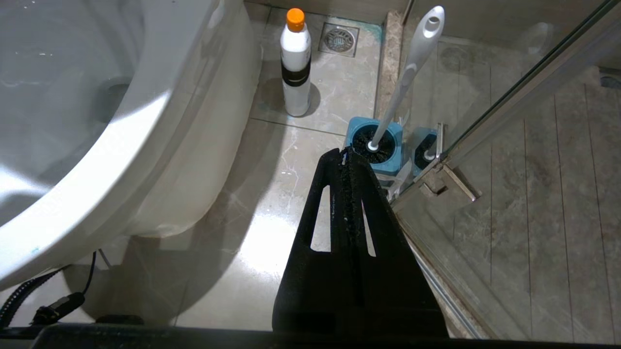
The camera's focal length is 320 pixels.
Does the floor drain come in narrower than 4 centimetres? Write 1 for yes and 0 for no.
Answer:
0
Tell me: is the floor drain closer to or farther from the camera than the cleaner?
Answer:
farther
